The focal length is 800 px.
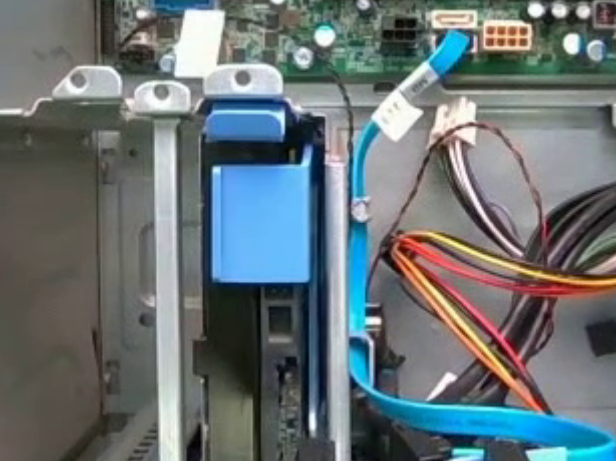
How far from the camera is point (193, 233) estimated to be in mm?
188

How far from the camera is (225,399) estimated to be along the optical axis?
0.606ft

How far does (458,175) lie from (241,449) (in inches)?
5.95

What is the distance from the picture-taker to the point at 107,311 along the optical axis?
0.339m

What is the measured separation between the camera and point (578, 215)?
27.9 cm

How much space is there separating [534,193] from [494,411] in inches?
4.53

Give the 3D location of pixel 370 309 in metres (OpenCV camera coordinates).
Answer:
(0.025, 0.031, 0.315)

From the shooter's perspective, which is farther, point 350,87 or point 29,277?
point 350,87

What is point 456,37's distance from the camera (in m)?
0.262

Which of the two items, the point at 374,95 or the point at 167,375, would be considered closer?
the point at 167,375

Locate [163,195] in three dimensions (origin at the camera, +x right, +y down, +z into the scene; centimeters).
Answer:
(-3.2, -0.8, 18.0)

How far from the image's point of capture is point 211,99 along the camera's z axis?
0.569 feet

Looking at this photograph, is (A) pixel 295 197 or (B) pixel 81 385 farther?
(B) pixel 81 385

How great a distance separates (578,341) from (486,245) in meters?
0.061

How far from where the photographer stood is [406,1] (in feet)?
0.998

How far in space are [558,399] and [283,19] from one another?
0.194 meters

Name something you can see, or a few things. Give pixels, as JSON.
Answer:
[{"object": "blue cable", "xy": [360, 257]}]

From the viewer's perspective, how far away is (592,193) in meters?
0.280
